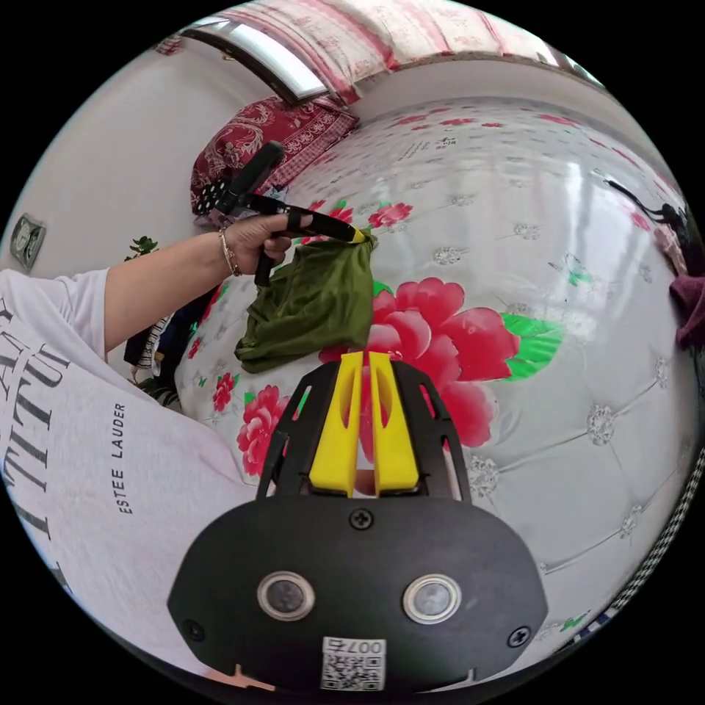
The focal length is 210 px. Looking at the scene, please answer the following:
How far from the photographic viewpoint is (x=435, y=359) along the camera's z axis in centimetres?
24.5

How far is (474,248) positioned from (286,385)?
400 mm

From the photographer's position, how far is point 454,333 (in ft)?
0.802

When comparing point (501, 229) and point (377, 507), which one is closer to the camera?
point (377, 507)

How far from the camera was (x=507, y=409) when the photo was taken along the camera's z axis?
18.1 centimetres

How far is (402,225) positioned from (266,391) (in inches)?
17.29

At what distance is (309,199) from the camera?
2.447 ft

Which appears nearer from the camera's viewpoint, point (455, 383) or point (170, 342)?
point (455, 383)

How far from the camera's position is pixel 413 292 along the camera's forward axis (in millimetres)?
299

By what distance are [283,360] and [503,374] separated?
352mm

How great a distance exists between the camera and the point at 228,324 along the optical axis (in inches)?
24.15

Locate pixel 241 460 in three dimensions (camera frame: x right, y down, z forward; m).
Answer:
(-0.216, 0.200, 0.351)

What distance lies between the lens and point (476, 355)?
220 mm

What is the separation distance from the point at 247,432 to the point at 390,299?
1.207 feet

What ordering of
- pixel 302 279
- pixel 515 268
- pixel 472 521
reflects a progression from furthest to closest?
1. pixel 302 279
2. pixel 515 268
3. pixel 472 521

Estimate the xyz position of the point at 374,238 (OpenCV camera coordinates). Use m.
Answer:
(0.052, -0.253, 0.390)

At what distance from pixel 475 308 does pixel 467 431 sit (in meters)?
0.157

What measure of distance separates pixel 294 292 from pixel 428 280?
0.273 metres

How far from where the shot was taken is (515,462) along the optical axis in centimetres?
15.6

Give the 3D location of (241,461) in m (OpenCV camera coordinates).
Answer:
(-0.215, 0.203, 0.349)

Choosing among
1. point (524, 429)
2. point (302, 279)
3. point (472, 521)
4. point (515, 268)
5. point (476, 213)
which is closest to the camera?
point (472, 521)

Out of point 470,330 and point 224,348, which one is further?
point 224,348

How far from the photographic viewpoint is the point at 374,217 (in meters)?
0.436
